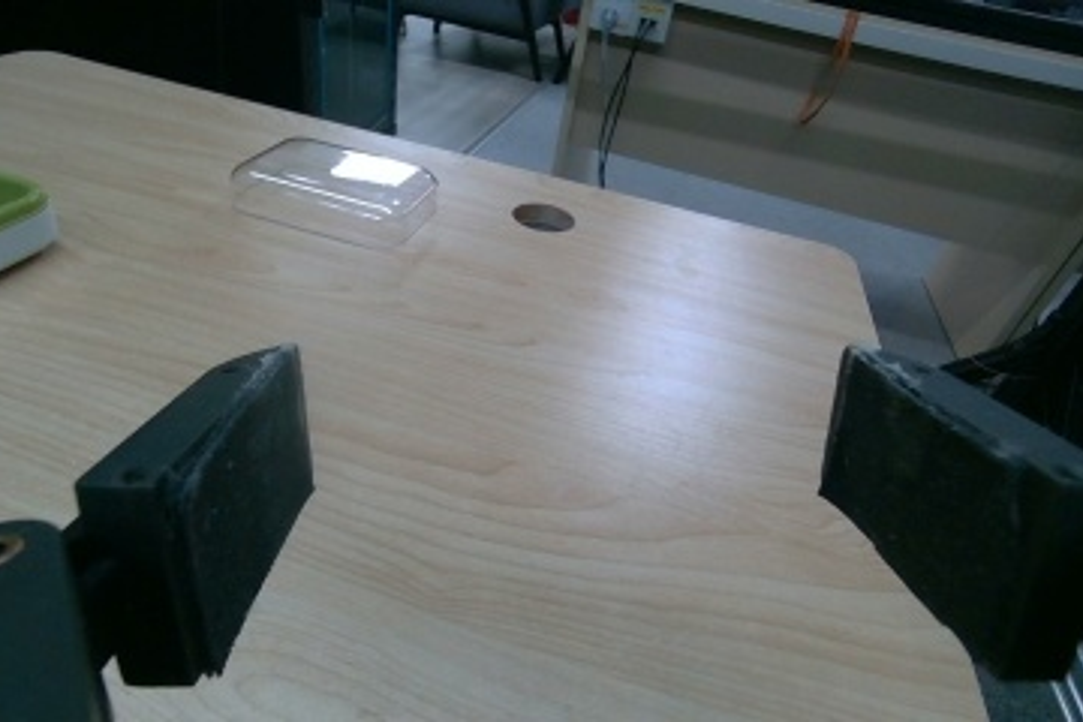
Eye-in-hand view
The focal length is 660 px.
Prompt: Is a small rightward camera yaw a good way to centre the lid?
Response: no

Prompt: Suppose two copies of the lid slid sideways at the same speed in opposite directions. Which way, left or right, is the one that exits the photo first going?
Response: left

